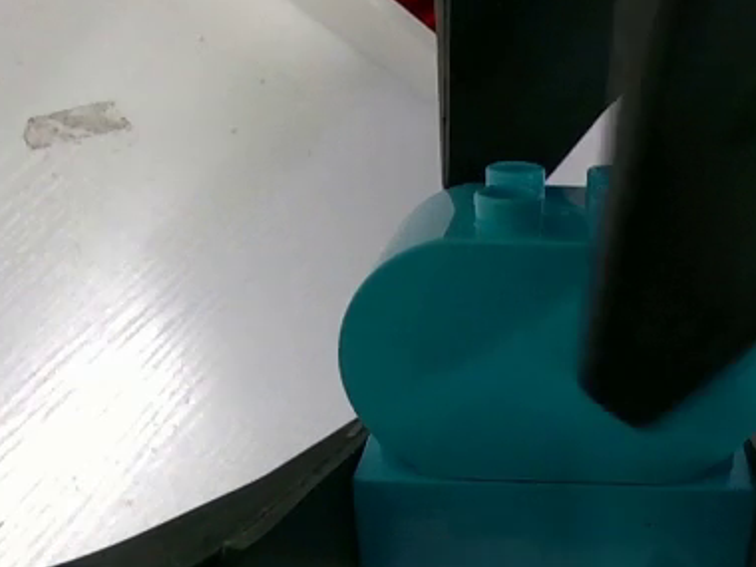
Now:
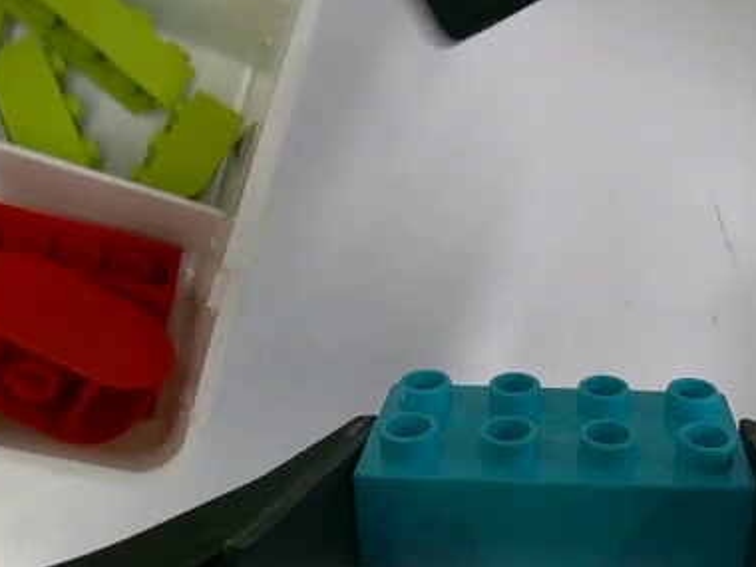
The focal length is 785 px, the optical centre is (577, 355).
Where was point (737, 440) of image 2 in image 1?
on the gripper
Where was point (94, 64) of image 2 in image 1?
out of view
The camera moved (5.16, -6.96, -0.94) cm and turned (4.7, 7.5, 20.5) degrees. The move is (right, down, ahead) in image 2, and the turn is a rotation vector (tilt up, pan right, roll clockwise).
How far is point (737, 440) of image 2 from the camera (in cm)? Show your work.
In image 1: it moves with the camera, so can't triangulate
Estimated depth ≈ 13.4 cm
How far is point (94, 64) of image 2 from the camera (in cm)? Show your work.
In image 1: out of view, so can't triangulate
Estimated depth ≈ 28.7 cm
